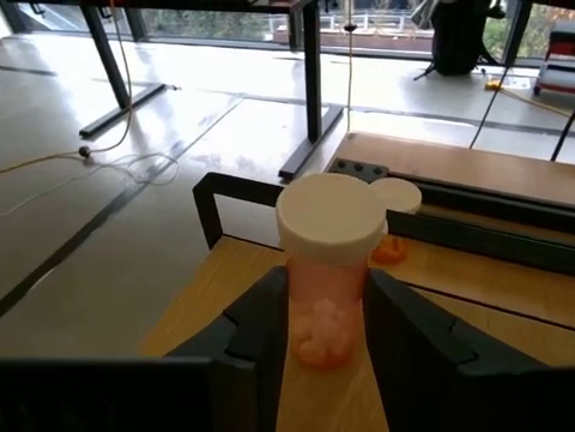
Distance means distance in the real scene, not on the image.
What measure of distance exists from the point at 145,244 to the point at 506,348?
66.32 inches

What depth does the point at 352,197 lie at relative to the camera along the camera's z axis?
4.15 inches

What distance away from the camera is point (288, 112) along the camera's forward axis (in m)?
2.456

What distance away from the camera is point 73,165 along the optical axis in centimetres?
211.7

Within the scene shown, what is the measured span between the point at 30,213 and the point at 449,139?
2.145 metres

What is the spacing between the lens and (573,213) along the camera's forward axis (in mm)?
358

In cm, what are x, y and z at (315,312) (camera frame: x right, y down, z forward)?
(0.8, 2.8, 11.2)

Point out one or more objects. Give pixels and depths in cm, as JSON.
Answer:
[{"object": "pink medicine bottle", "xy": [325, 305], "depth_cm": 11.0}, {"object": "cap", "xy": [331, 214], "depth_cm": 10.1}]

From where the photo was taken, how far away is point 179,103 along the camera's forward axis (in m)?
2.653

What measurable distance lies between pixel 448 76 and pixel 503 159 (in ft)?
8.760

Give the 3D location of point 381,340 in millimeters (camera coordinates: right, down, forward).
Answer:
(21, 28, 88)

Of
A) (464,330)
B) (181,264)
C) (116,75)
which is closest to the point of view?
(464,330)

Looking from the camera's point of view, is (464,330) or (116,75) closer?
(464,330)

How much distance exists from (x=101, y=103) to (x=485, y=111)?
251.2cm

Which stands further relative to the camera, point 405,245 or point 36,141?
point 36,141

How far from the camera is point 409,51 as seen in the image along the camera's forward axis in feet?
10.156

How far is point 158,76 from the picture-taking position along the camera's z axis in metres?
3.051

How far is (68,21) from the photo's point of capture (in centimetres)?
365.5
